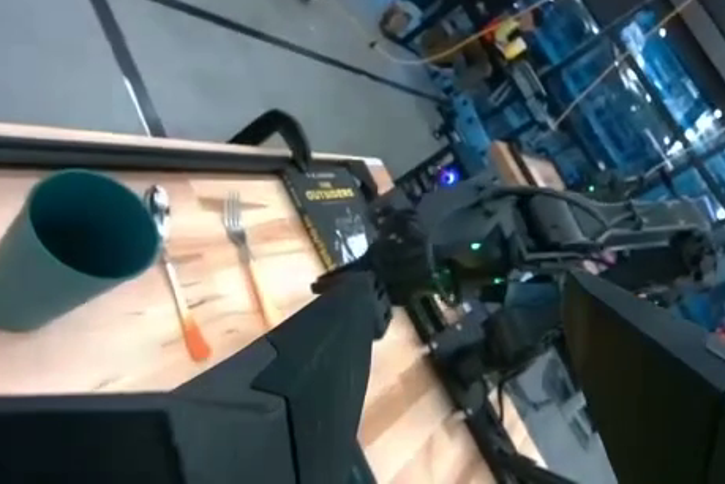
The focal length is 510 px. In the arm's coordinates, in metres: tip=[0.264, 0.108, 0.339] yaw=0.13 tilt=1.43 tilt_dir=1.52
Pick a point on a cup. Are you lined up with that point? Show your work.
Cup: at (79, 241)
Going straight down, the gripper lands: below the picture
Error right in the picture: about -0.041 m
Error up in the picture: about 0.207 m
Picture right, in the arm's axes = (cos(yaw), sin(yaw)) = (cos(0.13), sin(0.13)) = (0.992, 0.130)
Picture up, in the arm's axes = (-sin(yaw), cos(yaw)) = (-0.130, 0.992)
Move = error right * picture right + error up * picture up = -0.041 * (0.992, 0.130) + 0.207 * (-0.130, 0.992) = (-0.068, 0.200) m
New position = tip + move = (0.264, 0.108) + (-0.068, 0.200) = (0.196, 0.308) m
Distance to move = sqrt((-0.068)^2 + 0.200^2) = 0.211 m
Lined up (within 0.02 m)? 0.211 >= 0.02, so no
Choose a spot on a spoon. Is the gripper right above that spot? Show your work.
Spoon: at (196, 340)
Going straight down, the gripper lands: below the picture
Error right in the picture: about 0.092 m
Error up in the picture: about 0.237 m
Picture right, in the arm's axes = (cos(yaw), sin(yaw)) = (cos(0.13), sin(0.13)) = (0.992, 0.130)
Picture up, in the arm's axes = (-sin(yaw), cos(yaw)) = (-0.130, 0.992)
Move = error right * picture right + error up * picture up = 0.092 * (0.992, 0.130) + 0.237 * (-0.130, 0.992) = (0.060, 0.247) m
New position = tip + move = (0.264, 0.108) + (0.060, 0.247) = (0.324, 0.355) m
Distance to move = sqrt(0.060^2 + 0.247^2) = 0.254 m
Lined up (within 0.02 m)? 0.254 >= 0.02, so no
